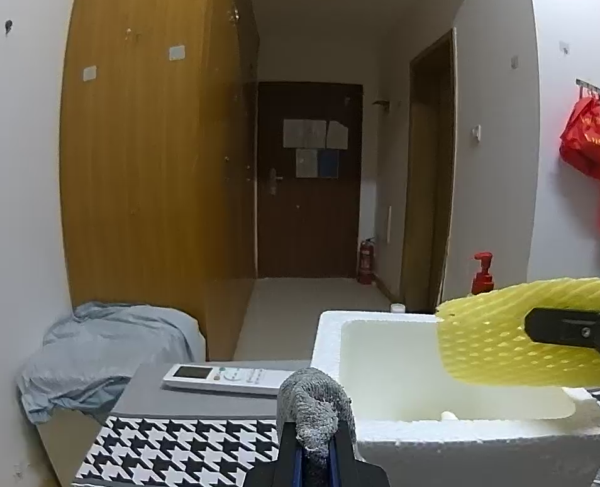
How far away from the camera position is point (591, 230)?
133.8cm

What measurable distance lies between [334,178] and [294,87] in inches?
41.38

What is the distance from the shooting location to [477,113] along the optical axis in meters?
1.794

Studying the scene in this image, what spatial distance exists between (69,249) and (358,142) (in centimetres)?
310.0

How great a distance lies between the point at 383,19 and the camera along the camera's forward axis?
3116mm

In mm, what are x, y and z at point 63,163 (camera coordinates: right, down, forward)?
(-934, -373, 1334)

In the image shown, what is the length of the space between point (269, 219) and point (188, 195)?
2.601 metres

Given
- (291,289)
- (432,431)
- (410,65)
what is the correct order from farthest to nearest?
1. (291,289)
2. (410,65)
3. (432,431)

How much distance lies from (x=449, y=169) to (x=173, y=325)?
177.8cm

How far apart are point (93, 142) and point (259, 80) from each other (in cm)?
277.3

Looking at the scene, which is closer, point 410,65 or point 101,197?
point 101,197

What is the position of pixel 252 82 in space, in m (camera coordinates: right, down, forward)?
(-0.421, -1.468, 3.249)

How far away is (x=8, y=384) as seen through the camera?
3.022 feet

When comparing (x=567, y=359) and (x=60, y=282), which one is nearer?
(x=567, y=359)

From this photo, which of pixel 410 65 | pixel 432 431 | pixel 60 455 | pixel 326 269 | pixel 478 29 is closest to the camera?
pixel 432 431

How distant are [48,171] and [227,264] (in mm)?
1137

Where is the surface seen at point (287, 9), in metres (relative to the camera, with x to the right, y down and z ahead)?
(-0.126, -2.146, 3.043)

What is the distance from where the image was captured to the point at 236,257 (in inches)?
97.63

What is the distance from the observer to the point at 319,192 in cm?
396.2

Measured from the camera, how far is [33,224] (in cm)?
116.7

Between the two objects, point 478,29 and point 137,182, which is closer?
point 137,182

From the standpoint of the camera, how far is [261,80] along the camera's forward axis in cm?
376.4

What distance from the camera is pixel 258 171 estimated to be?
12.810ft
